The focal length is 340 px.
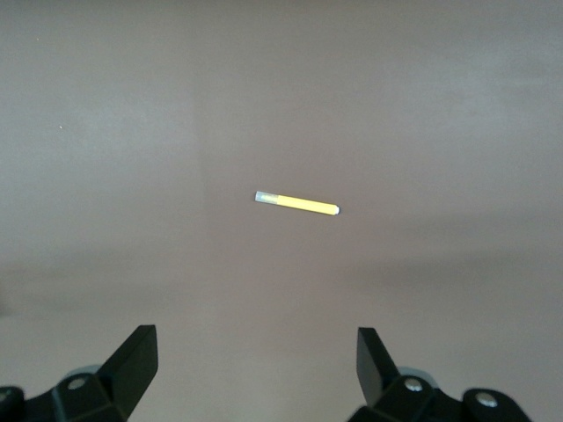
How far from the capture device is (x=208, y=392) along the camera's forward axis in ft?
1.98

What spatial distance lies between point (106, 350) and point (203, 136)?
41.3 centimetres

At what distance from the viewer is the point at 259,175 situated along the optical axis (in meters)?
0.54

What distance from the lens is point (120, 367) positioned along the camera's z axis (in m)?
0.12

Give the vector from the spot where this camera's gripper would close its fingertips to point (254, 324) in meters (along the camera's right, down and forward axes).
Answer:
(-0.039, 0.132, 0.416)

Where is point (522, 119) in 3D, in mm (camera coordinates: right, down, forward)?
(362, -142, 512)

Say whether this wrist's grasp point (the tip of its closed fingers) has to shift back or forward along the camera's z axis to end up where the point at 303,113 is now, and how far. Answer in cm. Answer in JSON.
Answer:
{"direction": "forward", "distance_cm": 35.6}

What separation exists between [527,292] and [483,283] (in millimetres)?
75

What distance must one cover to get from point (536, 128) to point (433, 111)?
160mm

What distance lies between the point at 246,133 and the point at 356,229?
23.1 centimetres

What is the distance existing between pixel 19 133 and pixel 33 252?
19.7 cm

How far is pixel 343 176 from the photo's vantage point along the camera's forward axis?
0.53 meters

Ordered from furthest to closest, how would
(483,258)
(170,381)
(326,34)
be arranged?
1. (170,381)
2. (483,258)
3. (326,34)

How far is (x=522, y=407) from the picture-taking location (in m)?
0.59

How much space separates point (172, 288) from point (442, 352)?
0.47 metres

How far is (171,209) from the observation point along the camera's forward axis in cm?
55.0

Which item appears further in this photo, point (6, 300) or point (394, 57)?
point (6, 300)

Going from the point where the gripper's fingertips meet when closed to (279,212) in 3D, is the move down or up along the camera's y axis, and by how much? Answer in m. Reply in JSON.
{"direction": "up", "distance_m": 0.060}

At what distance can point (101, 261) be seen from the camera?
568mm

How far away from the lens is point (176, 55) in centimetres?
51.0

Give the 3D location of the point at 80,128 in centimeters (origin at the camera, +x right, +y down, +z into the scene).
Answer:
(-32.0, -13.2, 53.2)

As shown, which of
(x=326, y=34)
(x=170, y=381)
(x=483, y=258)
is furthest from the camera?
(x=170, y=381)

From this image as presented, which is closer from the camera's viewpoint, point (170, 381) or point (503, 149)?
point (503, 149)

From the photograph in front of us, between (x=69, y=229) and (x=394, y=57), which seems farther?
(x=69, y=229)

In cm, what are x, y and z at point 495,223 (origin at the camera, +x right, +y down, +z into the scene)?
(33.9, 1.8, 54.0)

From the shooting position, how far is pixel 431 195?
1.755 feet

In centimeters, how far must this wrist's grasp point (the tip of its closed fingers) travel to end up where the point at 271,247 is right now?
39.2
